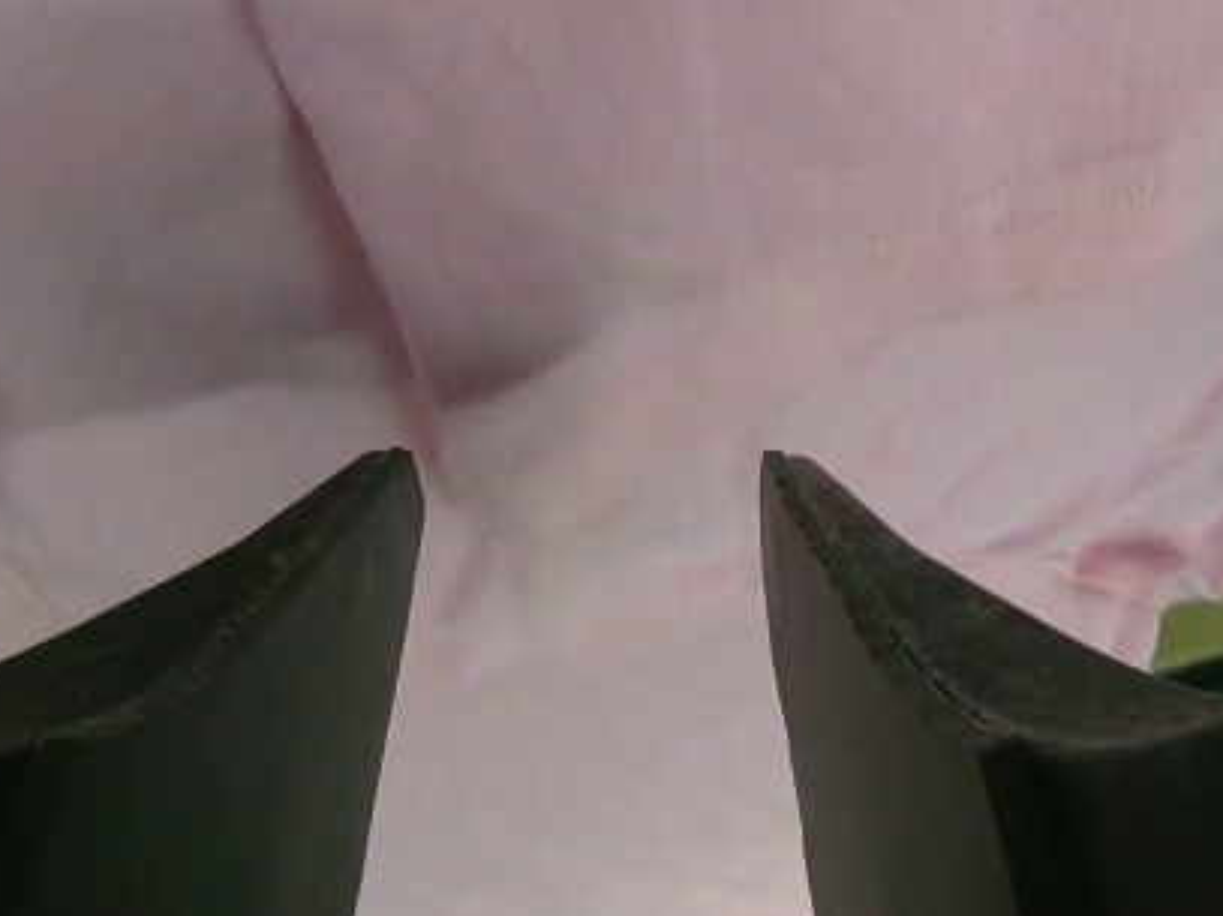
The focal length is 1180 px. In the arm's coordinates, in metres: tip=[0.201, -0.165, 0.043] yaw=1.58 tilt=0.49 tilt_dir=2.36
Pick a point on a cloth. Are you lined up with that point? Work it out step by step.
Cloth: at (587, 58)
Going straight down, the gripper lands at: (523, 360)
Error right in the image ≈ 0.009 m
Error up in the image ≈ 0.045 m
Image right, in the arm's axes = (cos(yaw), sin(yaw)) = (cos(1.58), sin(1.58)) = (-0.009, 1.000)
Image up, in the arm's axes = (-sin(yaw), cos(yaw)) = (-1.000, -0.009)
Move = error right × image right + error up × image up = 0.009 × (-0.009, 1.000) + 0.045 × (-1.000, -0.009) = (-0.045, 0.009) m
Goal = tip + move = (0.201, -0.165) + (-0.045, 0.009) = (0.156, -0.156) m
Distance to move = √((-0.045)² + 0.009²) = 0.046 m
Lined up (within 0.02 m)? 0.046 ≥ 0.02, so no
